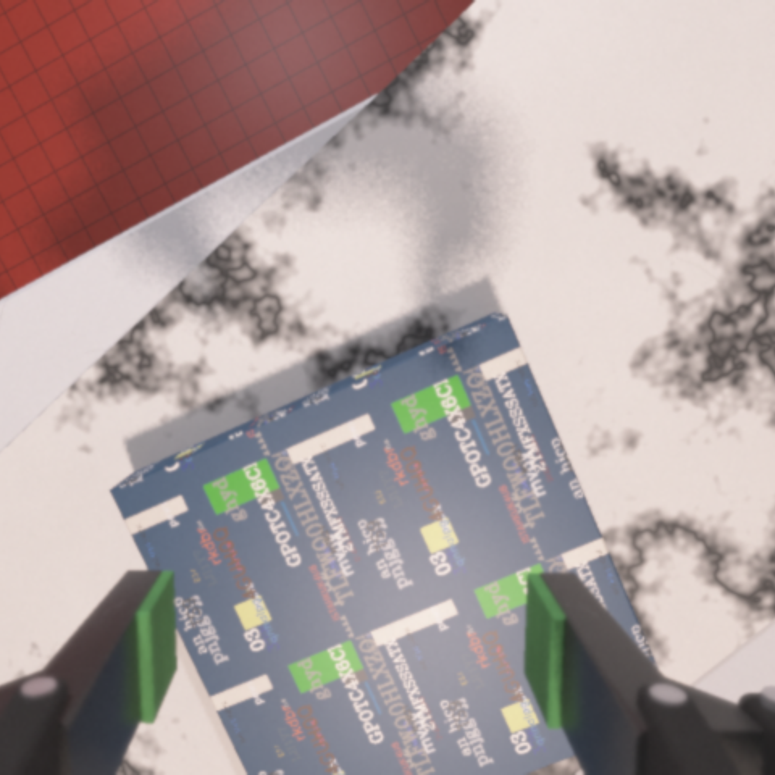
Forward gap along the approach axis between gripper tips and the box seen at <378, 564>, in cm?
11.6cm
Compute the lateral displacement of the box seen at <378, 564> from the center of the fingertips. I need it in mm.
11mm to the right
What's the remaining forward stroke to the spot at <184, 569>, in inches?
4.6in
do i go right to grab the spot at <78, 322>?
No
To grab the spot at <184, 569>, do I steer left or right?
Left
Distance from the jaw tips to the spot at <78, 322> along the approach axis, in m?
0.154m
